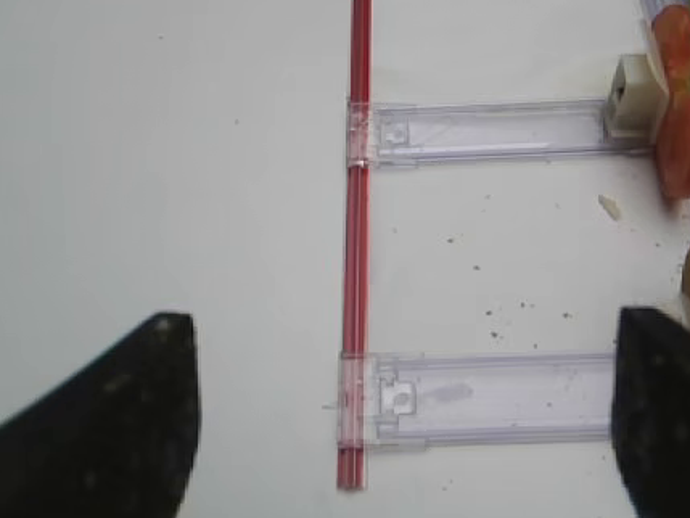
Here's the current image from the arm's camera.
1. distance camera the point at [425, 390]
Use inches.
13.3
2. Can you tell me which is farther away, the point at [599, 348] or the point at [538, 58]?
point at [538, 58]
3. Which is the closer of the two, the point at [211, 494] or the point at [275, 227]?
point at [211, 494]
